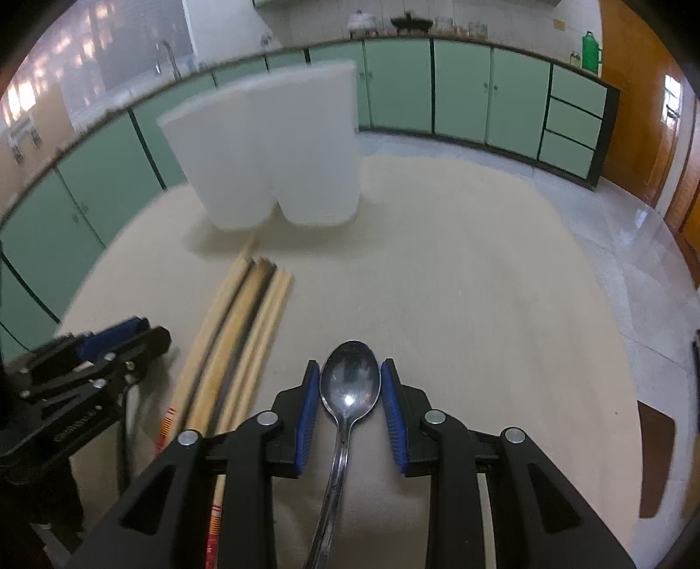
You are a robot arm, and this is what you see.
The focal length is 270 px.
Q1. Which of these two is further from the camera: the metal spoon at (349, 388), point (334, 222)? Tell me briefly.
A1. Looking at the metal spoon at (349, 388) and point (334, 222), the one further back is point (334, 222).

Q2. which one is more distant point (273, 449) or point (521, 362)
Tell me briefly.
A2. Of point (273, 449) and point (521, 362), the one farther from the camera is point (521, 362).

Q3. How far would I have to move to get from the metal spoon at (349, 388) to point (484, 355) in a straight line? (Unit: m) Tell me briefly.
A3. Straight-line distance, the metal spoon at (349, 388) to point (484, 355): 0.075 meters.

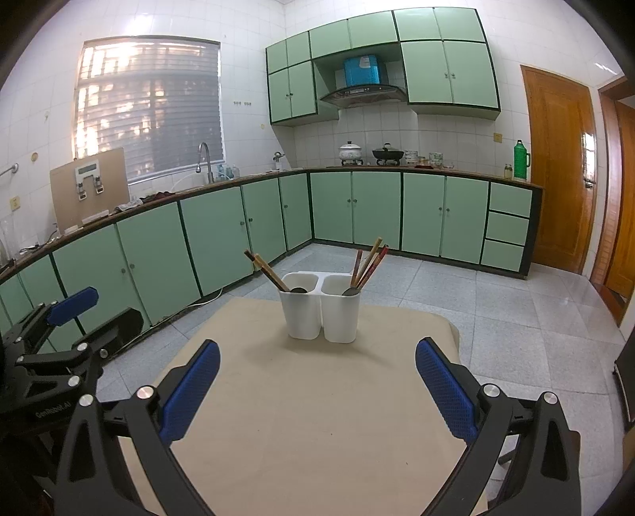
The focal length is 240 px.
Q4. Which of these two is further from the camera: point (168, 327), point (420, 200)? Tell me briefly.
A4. Looking at point (168, 327) and point (420, 200), the one further back is point (420, 200).

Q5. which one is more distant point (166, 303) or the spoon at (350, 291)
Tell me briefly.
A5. Of point (166, 303) and the spoon at (350, 291), the one farther from the camera is point (166, 303).

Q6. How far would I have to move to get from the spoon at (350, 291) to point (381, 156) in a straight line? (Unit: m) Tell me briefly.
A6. Straight-line distance, the spoon at (350, 291) to point (381, 156): 2.028 meters.

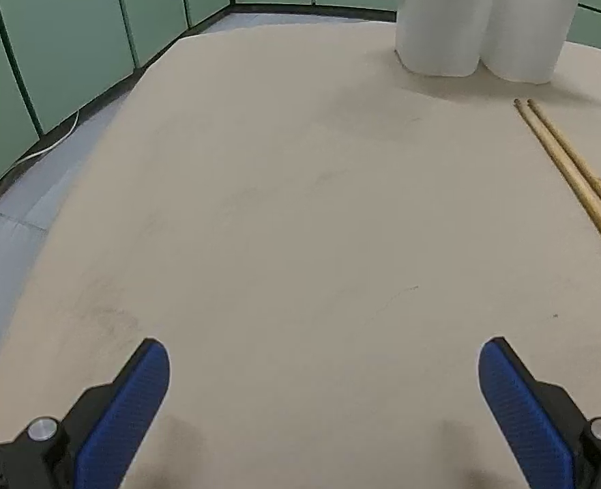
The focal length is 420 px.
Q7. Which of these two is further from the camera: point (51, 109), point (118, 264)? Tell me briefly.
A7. Looking at point (51, 109) and point (118, 264), the one further back is point (51, 109).

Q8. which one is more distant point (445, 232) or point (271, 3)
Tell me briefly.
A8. Of point (445, 232) and point (271, 3), the one farther from the camera is point (271, 3).

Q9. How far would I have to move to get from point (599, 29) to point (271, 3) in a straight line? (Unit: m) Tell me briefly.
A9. Straight-line distance, point (599, 29) to point (271, 3): 1.690 meters.

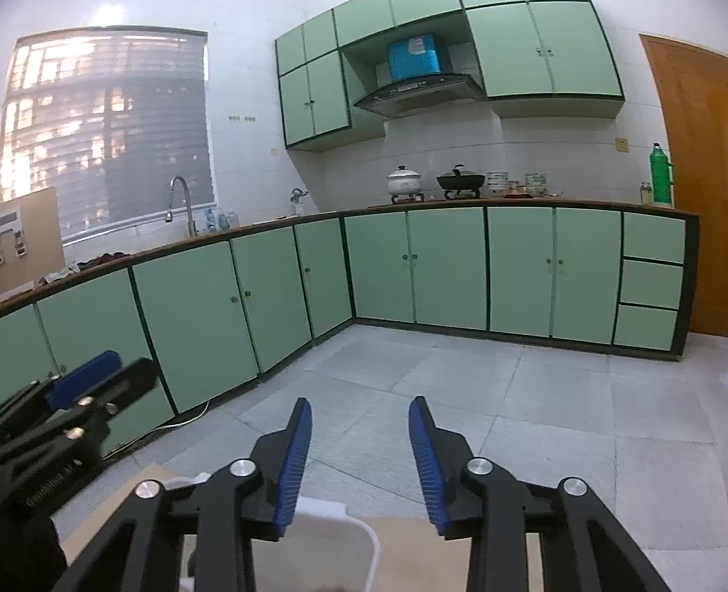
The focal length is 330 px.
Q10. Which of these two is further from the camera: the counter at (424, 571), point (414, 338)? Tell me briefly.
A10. Looking at the counter at (424, 571) and point (414, 338), the one further back is point (414, 338).

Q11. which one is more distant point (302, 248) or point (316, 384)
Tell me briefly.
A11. Of point (302, 248) and point (316, 384), the one farther from the camera is point (302, 248).

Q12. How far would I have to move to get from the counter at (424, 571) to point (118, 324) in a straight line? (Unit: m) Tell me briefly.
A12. Straight-line distance, the counter at (424, 571) to point (118, 324): 1.308 meters.

